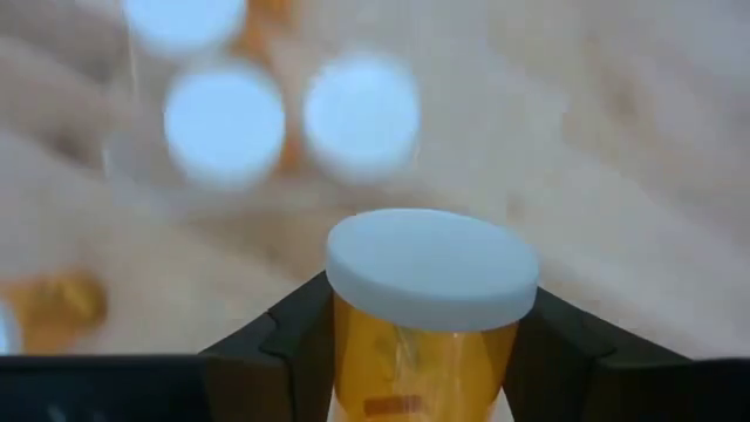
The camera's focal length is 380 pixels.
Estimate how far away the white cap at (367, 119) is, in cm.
14.4
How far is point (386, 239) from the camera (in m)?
0.088
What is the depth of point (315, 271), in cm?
21.4
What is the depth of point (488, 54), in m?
0.221
